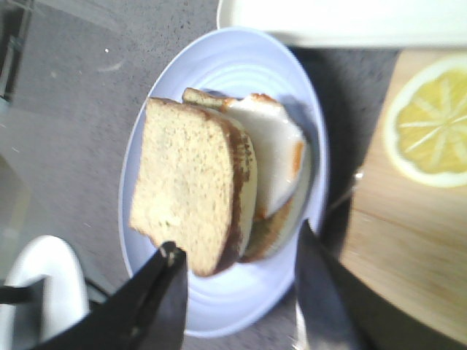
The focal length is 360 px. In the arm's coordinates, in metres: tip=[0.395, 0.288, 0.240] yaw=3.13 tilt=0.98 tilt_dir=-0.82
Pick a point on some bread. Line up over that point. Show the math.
Bread: pixel (195, 195)
Where the gripper would land: (367, 262)
Error right in the picture ≈ -0.081 m
Error up in the picture ≈ 0.043 m
Picture right, in the arm's axes = (cos(yaw), sin(yaw)) = (cos(3.13), sin(3.13)) = (-1.000, 0.012)
Picture up, in the arm's axes = (-sin(yaw), cos(yaw)) = (-0.012, -1.000)
Move = error right × picture right + error up × picture up = -0.081 × (-1.000, 0.012) + 0.043 × (-0.012, -1.000) = (0.080, -0.044) m
Target = tip + move = (0.395, 0.288) + (0.080, -0.044) = (0.475, 0.244) m
Length of the move = √(0.080² + (-0.044)²) = 0.091 m
Lined up to begin with (within 0.02 m)? 0.091 ≥ 0.02, so no
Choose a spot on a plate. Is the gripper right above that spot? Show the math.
Plate: pixel (237, 62)
Where the gripper would land: (367, 262)
Error right in the picture ≈ -0.070 m
Error up in the picture ≈ 0.140 m
Picture right, in the arm's axes = (cos(yaw), sin(yaw)) = (cos(3.13), sin(3.13)) = (-1.000, 0.012)
Picture up, in the arm's axes = (-sin(yaw), cos(yaw)) = (-0.012, -1.000)
Move = error right × picture right + error up × picture up = -0.070 × (-1.000, 0.012) + 0.140 × (-0.012, -1.000) = (0.068, -0.141) m
Target = tip + move = (0.395, 0.288) + (0.068, -0.141) = (0.463, 0.147) m
Length of the move = √(0.068² + (-0.141)²) = 0.157 m
Lined up (within 0.02 m)? 0.157 ≥ 0.02, so no
